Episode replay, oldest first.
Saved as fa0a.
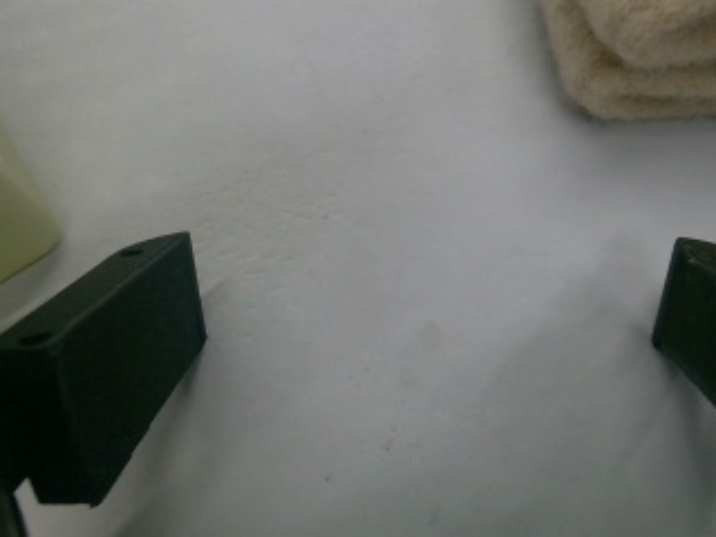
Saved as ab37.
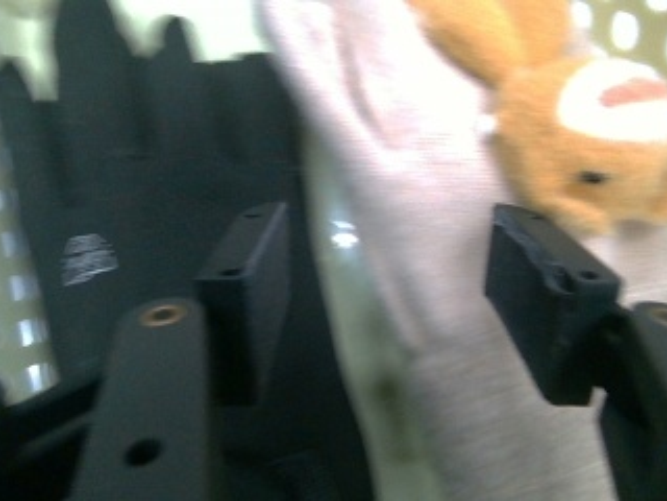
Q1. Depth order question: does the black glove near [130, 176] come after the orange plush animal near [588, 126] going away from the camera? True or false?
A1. true

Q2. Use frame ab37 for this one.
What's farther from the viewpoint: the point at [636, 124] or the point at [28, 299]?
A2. point at [28, 299]

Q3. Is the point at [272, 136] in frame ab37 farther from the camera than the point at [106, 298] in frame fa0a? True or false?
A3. true

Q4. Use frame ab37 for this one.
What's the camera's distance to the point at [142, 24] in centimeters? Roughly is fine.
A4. 17

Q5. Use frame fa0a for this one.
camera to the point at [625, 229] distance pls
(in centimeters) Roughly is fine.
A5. 10

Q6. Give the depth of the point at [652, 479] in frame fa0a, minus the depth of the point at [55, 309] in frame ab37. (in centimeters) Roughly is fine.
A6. -6

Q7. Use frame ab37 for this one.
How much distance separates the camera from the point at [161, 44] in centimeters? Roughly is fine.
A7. 16

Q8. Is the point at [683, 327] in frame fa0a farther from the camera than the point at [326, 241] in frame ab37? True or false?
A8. false

